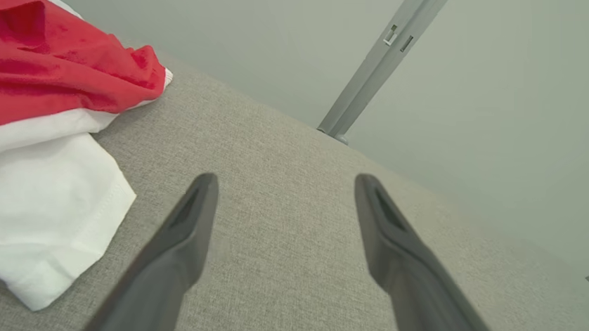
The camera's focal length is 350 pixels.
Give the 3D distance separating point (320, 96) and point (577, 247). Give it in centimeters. 73.5 cm.
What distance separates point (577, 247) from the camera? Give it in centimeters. 85.3 cm.
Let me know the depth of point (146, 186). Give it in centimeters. 22.4 cm.
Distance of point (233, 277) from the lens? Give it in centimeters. 21.0 cm.
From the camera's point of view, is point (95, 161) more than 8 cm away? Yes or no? Yes.
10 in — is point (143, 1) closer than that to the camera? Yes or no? No.
